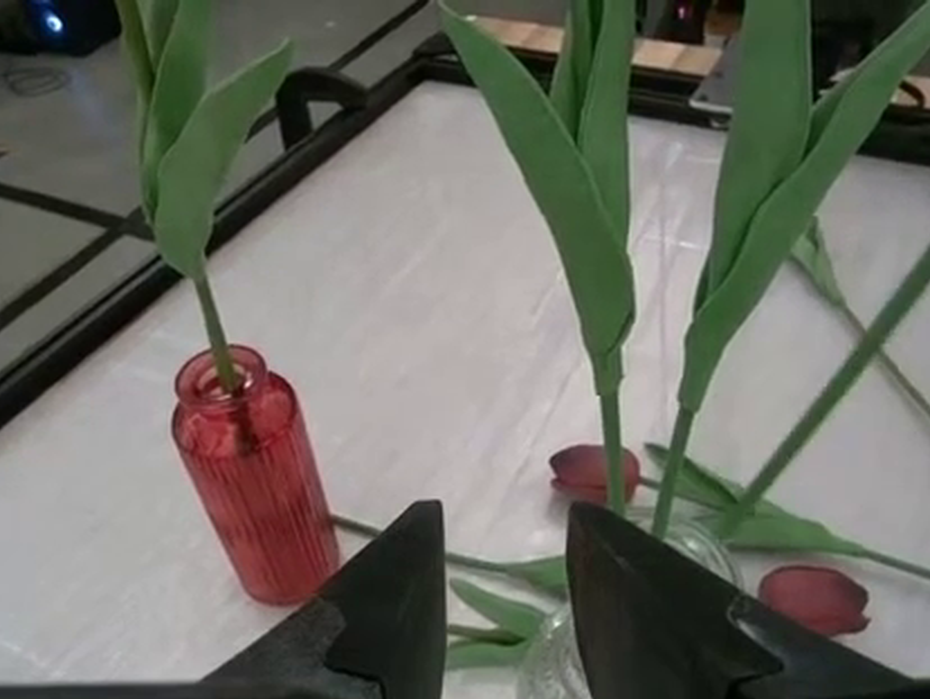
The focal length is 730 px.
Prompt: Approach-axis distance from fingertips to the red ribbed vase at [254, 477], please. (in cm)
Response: About 16.8 centimeters along the axis.

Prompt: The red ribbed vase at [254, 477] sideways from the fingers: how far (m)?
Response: Close to 0.084 meters to the left.

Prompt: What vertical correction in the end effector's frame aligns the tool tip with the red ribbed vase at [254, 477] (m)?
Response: Go 0.069 meters down.

